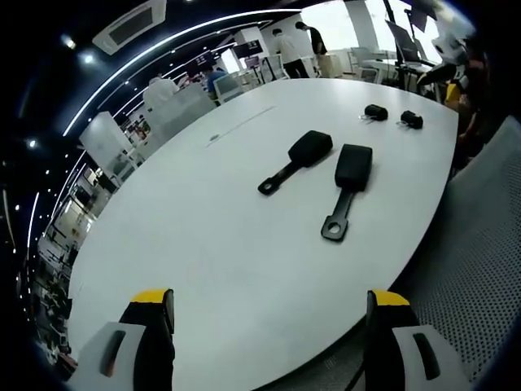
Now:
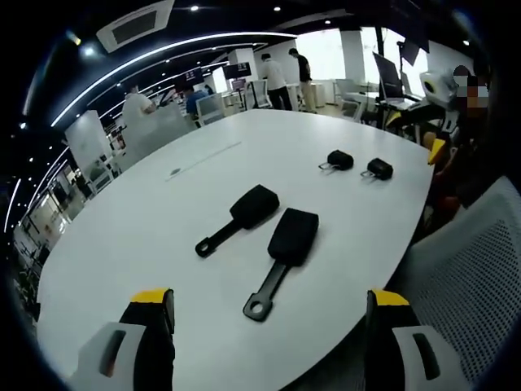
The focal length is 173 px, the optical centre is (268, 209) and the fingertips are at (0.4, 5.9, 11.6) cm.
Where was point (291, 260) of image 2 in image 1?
[357, 186]
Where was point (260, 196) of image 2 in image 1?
[315, 139]
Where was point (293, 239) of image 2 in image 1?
[356, 167]
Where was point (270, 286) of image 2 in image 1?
[343, 208]
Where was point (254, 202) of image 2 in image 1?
[310, 144]
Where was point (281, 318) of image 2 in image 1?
[358, 236]
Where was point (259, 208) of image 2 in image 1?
[316, 149]
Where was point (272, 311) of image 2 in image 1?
[348, 230]
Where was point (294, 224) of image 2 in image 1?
[354, 155]
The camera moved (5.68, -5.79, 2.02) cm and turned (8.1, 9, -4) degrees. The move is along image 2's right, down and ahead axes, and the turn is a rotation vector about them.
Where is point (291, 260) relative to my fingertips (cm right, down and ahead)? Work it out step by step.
Same point in image 1: (357, 186)
Lens distortion: too large to triangulate
Depth ≈ 20.3 cm
Right of the camera ≈ 2.9 cm
Down from the camera ≈ 6.2 cm
Offset = (right, down, depth) - fingertips = (2.9, 6.2, 20.3) - (0.4, 5.9, 11.6) = (2.5, 0.3, 8.7) cm
Is that point where the fingertips would close? no
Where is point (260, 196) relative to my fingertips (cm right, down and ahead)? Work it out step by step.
Same point in image 1: (315, 139)
Lens distortion: too large to triangulate
Depth ≈ 27.7 cm
Right of the camera = (x - centre x) × depth / focal length = (260 - 268) × 27.7 / 173 = -1.3 cm
Down from the camera = (y - centre y) × depth / focal length = (196 - 209) × 27.7 / 173 = -2.1 cm
Offset = (right, down, depth) - fingertips = (-1.3, -2.1, 27.7) - (0.4, 5.9, 11.6) = (-1.7, -8.0, 16.1) cm
Is that point where the fingertips would close? no
